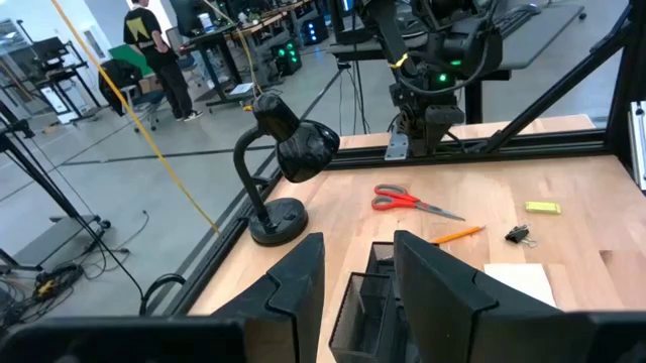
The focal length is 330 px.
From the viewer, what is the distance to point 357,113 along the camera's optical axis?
129.69 inches

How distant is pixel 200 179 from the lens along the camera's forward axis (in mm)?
3015

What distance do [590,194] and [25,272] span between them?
316.7 cm

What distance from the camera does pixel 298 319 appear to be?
61mm

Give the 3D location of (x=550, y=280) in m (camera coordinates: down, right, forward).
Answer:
(0.132, 0.309, 0.444)

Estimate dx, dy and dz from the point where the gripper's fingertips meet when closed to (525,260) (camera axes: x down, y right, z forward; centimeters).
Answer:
(9.3, 28.5, 37.0)

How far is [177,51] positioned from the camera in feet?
14.148

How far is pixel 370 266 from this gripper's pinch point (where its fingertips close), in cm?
42.7

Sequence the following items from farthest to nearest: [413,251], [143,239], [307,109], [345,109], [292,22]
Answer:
[292,22] > [307,109] > [345,109] > [143,239] > [413,251]

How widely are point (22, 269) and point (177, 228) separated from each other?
3.548ft

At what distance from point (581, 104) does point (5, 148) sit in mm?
4003

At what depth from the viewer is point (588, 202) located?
538 mm

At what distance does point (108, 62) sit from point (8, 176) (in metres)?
1.950

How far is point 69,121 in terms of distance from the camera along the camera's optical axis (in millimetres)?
5853

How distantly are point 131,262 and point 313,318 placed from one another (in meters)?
2.566

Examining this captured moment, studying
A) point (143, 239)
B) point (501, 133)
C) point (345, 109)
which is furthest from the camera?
point (345, 109)

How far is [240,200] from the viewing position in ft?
8.317

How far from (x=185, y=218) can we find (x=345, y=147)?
200.3 centimetres

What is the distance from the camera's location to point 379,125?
2924 millimetres

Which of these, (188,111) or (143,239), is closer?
(143,239)

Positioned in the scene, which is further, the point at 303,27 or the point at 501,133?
the point at 303,27

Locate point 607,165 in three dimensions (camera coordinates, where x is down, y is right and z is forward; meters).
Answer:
(-0.035, 0.517, 0.593)

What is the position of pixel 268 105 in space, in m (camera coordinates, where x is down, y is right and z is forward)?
(-0.131, -0.093, 0.539)

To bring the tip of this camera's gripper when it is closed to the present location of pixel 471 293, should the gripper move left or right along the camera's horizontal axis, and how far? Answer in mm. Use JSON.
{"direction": "right", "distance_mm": 19}

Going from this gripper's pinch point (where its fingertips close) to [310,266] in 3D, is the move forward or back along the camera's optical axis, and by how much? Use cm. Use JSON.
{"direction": "back", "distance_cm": 3.1}

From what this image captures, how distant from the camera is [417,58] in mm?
562

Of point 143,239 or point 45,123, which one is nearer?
point 143,239
